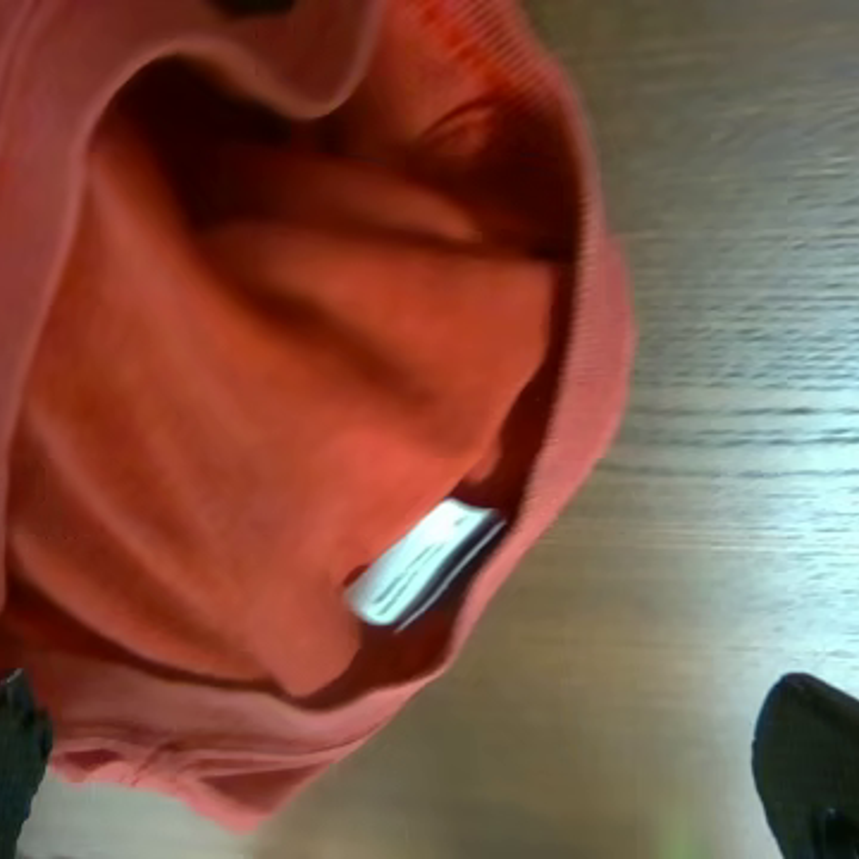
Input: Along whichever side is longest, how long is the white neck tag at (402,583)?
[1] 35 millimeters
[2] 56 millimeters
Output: 1
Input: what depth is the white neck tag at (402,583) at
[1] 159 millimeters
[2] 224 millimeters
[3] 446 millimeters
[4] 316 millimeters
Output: 1
